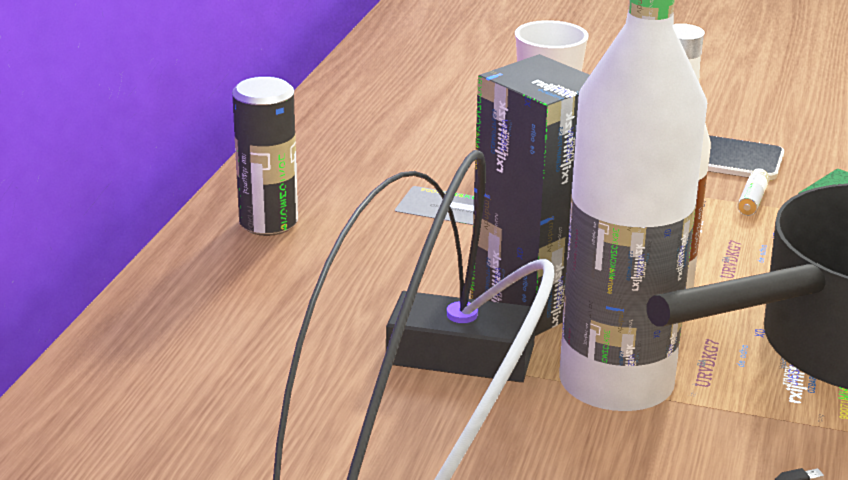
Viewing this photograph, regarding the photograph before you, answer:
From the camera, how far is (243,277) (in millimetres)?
1265

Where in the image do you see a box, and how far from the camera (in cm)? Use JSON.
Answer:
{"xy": [526, 178], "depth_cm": 113.3}

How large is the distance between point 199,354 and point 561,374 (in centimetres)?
28.1

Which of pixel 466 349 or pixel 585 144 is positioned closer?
pixel 585 144

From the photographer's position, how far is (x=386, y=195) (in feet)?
4.595

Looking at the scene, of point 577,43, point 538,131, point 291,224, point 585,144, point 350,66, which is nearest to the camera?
point 585,144

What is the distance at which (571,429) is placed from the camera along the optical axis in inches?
42.62

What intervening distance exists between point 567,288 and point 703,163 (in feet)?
0.562

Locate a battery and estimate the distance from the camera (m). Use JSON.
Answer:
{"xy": [753, 192], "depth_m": 1.376}

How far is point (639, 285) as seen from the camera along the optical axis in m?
1.050

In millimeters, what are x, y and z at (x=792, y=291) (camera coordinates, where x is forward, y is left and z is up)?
(1080, -267, -37)

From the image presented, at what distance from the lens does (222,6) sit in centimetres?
152.7

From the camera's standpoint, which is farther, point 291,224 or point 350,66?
point 350,66

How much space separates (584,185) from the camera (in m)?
1.037

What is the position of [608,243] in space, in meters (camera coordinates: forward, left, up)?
(1.039, -0.129, -0.002)

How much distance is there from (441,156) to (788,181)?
338mm

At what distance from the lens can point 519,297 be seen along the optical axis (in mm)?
1185

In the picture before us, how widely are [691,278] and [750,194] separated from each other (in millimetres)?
178

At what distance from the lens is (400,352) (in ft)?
3.745
